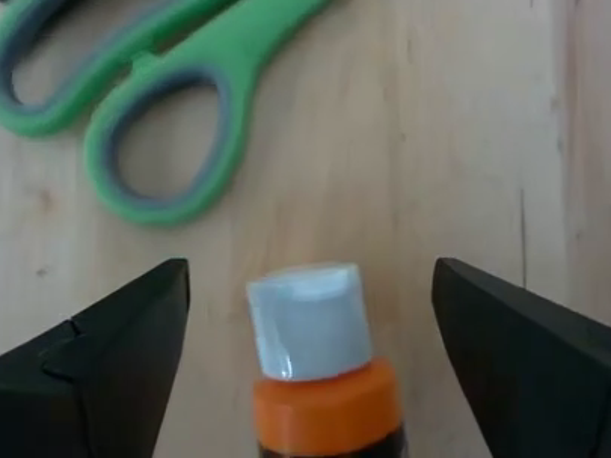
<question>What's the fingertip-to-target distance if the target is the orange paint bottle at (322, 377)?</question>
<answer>0.8 inches</answer>
